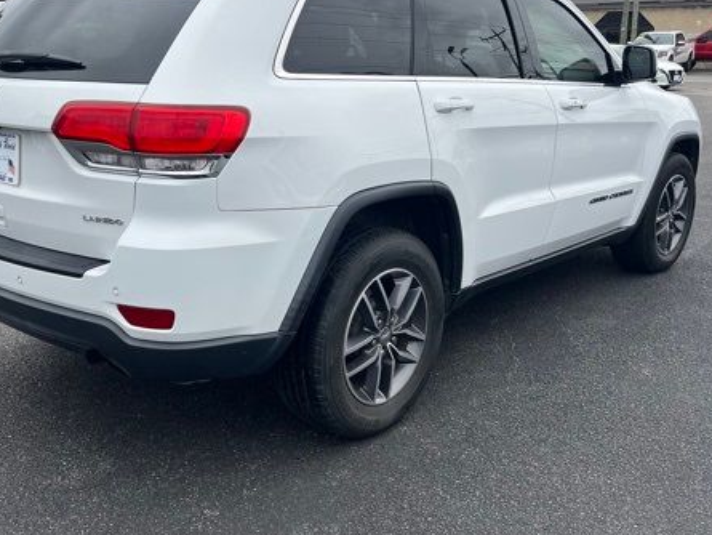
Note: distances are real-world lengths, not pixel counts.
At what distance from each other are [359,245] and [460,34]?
1127 millimetres

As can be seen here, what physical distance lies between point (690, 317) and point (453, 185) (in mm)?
2128

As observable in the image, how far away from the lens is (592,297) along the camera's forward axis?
16.5 feet

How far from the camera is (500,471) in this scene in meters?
3.04

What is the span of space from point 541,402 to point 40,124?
7.68 ft

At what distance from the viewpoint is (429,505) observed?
2813mm

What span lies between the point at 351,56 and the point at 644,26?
1899 inches

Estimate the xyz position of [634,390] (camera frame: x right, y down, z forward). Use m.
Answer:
(1.24, 0.54, 3.76)

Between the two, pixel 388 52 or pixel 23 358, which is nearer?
pixel 388 52

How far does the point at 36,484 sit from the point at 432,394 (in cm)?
169

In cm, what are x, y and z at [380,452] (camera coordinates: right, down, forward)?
(9, 70, 313)

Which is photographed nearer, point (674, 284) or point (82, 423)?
point (82, 423)

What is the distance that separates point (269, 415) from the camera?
3364 millimetres

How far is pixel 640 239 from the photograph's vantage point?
5232 millimetres

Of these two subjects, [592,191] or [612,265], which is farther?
[612,265]

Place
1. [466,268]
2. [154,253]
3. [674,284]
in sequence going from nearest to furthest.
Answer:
[154,253] → [466,268] → [674,284]

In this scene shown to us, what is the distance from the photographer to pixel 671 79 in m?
21.3

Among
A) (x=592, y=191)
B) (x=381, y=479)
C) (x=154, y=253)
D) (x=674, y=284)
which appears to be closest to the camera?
(x=154, y=253)

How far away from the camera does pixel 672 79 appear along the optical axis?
21.6 meters

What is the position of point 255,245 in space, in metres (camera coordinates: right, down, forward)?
(-0.32, -0.07, 2.54)

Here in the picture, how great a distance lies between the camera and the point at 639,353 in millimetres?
4184

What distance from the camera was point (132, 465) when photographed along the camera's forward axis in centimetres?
295

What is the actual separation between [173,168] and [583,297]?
3.27m
